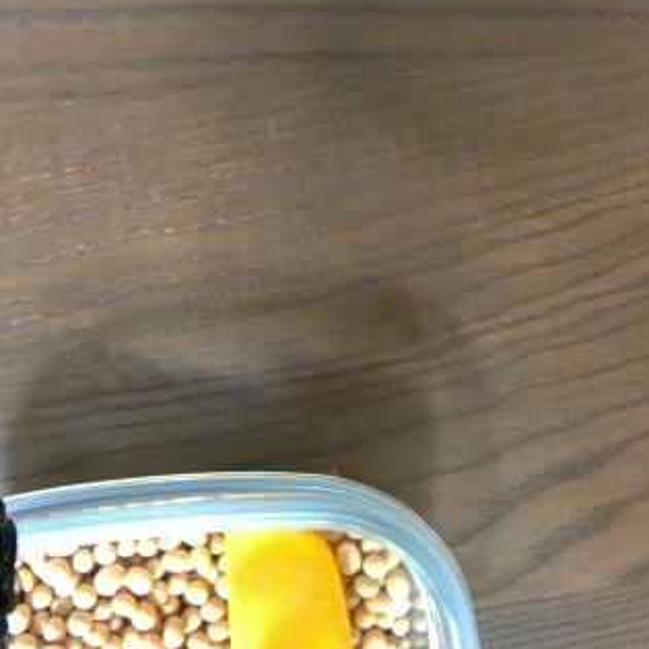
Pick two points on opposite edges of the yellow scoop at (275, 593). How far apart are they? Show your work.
Real size ~ 2.8 cm
Opposite edges: (231, 593), (343, 593)
Size in pixels = 343 - 231 = 112 px
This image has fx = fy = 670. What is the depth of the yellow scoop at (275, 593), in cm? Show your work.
Depth = focal length * real size / size in pixels = 670 * 2.8 / 112 = 16.7 cm
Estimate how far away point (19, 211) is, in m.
0.22
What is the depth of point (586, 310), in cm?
23.4
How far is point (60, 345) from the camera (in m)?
0.23
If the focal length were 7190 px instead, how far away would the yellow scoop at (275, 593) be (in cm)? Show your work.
Depth = focal length * real size / size in pixels = 7190 * 2.8 / 112 = 179.8 cm
